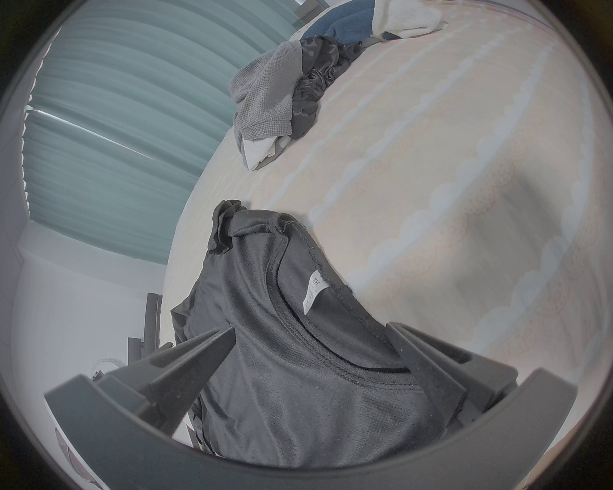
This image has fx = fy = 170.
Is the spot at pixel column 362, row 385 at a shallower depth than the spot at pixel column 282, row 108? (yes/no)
Yes.

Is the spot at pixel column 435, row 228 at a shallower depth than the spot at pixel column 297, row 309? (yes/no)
Yes.

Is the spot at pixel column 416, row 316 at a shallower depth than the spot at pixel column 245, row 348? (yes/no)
Yes.

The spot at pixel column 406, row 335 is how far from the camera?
6.9 centimetres.

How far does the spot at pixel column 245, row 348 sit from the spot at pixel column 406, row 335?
17.6 centimetres.

